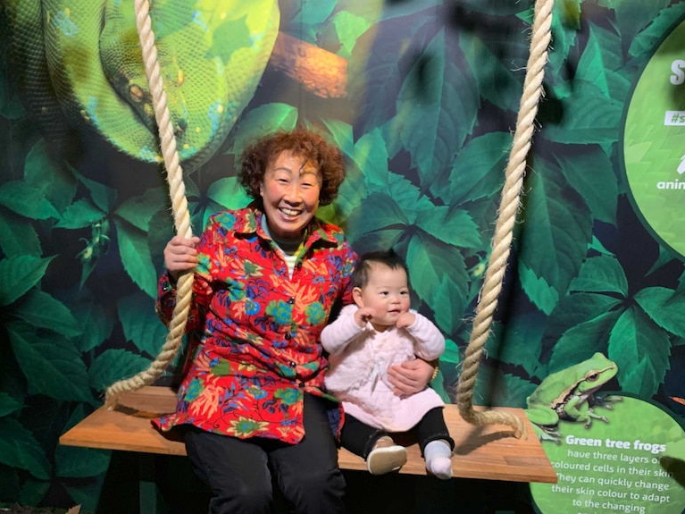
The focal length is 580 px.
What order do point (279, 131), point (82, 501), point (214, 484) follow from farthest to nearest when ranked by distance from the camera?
1. point (82, 501)
2. point (279, 131)
3. point (214, 484)

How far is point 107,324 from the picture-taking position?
185 cm

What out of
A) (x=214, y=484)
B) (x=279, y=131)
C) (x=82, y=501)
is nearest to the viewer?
(x=214, y=484)

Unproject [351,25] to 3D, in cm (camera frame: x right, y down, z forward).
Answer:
(2, -65, 162)

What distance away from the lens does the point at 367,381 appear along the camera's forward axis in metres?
1.55

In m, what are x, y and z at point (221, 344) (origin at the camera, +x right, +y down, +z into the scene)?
(-0.33, 0.24, 1.56)

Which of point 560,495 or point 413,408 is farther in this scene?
point 560,495

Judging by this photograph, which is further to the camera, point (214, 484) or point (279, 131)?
point (279, 131)

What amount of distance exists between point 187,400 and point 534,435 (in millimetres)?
969

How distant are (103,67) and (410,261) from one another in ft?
3.54

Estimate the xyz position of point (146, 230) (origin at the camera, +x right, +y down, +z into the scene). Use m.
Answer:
(-0.61, -0.08, 1.78)

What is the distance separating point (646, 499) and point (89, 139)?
2038mm

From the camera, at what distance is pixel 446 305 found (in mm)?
1752

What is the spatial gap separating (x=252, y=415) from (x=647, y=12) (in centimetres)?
150

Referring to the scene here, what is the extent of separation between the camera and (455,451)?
1.54m

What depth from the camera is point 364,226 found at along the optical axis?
68.2 inches

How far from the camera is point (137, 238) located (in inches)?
70.2

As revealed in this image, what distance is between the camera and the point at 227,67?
166 cm

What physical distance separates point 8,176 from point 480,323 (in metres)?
1.52

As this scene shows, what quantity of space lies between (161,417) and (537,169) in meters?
1.28

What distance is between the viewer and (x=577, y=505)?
1.83 m

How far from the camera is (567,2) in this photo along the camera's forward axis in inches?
62.6
